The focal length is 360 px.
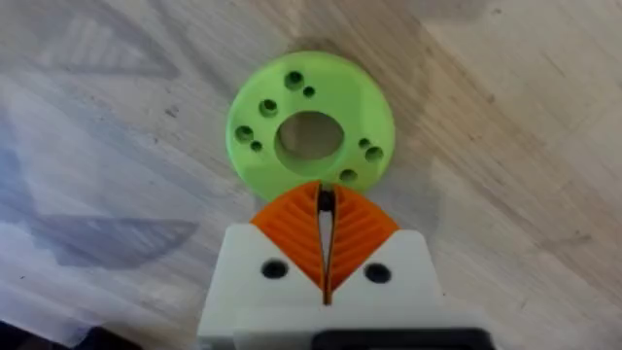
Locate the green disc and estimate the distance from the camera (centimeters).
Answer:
(262, 126), 19.4 centimeters

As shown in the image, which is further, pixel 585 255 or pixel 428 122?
pixel 585 255

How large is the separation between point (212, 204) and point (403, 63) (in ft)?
0.470

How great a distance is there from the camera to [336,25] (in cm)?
17.6

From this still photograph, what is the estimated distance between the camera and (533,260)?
0.254 metres

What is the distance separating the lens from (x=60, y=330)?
289 millimetres

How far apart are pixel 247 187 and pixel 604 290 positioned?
0.914 feet

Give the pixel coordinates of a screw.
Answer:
[327, 200]

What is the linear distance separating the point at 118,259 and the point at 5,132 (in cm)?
10.4

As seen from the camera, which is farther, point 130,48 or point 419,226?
point 419,226

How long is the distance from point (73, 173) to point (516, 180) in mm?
273

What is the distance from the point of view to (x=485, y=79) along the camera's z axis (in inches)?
7.47

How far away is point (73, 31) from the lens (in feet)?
0.580

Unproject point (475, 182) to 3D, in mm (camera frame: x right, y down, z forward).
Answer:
(100, 8, 221)

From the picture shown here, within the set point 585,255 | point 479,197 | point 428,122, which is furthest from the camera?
point 585,255

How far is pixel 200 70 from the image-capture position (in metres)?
0.187

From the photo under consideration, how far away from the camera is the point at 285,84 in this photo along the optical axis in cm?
18.6

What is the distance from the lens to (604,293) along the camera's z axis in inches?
10.68

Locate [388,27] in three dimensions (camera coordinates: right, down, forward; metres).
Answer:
(0.036, -0.071, 0.177)
